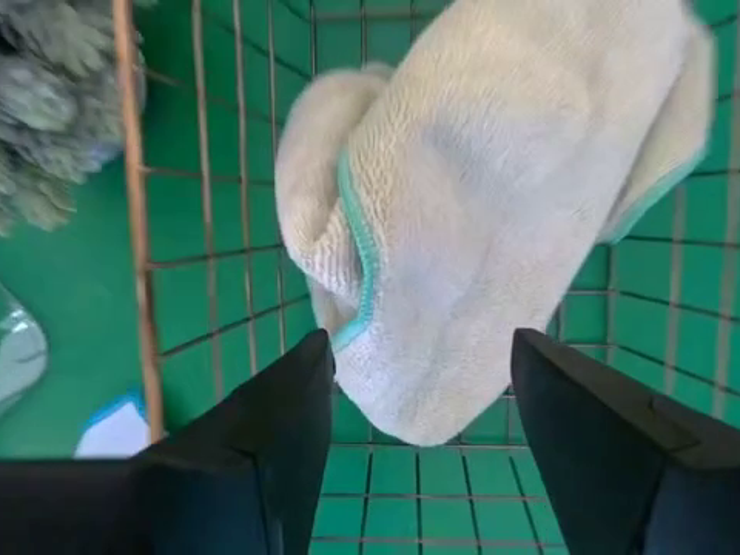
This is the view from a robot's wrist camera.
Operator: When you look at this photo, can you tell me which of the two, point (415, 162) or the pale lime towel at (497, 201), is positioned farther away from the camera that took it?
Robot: the pale lime towel at (497, 201)
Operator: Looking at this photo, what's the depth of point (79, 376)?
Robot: 290mm
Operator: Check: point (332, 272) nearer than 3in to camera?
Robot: no
